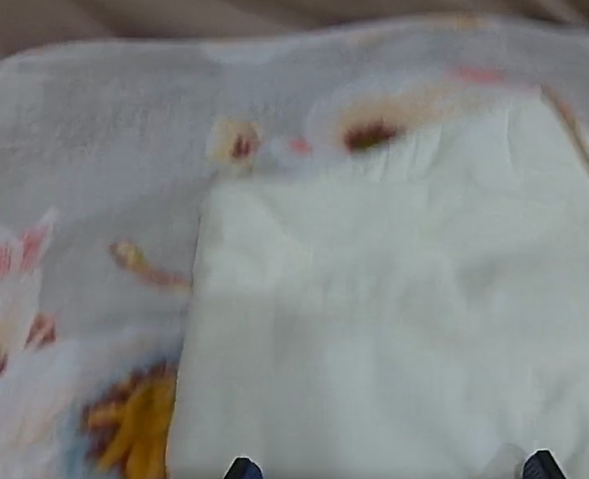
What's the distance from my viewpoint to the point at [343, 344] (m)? 0.147 m.
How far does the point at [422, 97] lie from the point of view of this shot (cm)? 30.5 cm or so.
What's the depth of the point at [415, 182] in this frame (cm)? Close to 20.9 cm.
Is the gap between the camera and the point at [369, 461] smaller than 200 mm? Yes
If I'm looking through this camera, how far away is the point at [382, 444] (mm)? It's about 121 mm away.
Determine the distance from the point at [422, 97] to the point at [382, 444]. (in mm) roughly 241 mm
